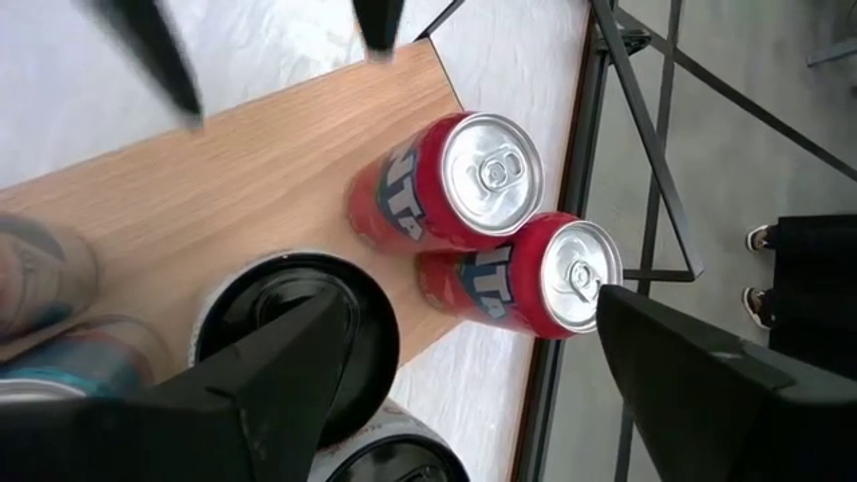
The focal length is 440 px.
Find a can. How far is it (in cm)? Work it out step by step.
Pixel: (445, 196)
Edges: (441, 119), (447, 249)
Span in pixels = √((447 − 441)² + (249 − 119)²) = 130 px
Real span ≈ 5.8 cm
Depth = focal length × real span / span in pixels = 440 × 5.8 / 130 = 19.6 cm
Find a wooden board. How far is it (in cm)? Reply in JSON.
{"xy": [192, 201], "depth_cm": 24.2}
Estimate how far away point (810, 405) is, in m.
0.060
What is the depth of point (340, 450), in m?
0.129
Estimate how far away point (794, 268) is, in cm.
194.4
